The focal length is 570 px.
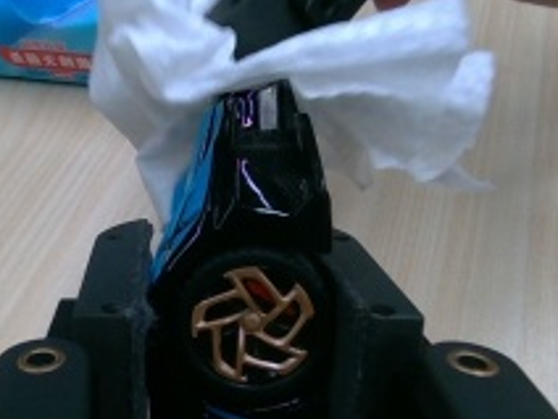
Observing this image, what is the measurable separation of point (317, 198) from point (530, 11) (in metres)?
0.301

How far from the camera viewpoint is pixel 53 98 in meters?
0.298

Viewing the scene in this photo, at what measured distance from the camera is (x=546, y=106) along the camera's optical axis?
29.1 centimetres

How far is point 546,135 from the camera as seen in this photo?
11.01 inches

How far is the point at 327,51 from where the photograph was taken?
10.8 cm

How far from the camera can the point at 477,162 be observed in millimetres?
269

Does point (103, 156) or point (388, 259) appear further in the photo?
point (103, 156)

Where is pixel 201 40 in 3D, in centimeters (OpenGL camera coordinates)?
(-1.5, 3.1, -10.6)

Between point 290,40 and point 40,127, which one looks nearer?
point 290,40

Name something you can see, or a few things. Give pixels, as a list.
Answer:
- black toy car [251,309]

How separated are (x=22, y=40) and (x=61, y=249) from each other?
117mm

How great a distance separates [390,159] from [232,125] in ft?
0.144

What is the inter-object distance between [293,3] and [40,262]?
6.56 inches

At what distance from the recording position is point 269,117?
0.104 meters

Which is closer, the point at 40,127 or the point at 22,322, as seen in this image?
the point at 22,322

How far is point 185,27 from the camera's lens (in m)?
0.105

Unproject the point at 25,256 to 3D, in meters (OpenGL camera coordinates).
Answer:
(-0.110, -0.020, -0.233)

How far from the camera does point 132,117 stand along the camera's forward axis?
0.118 m
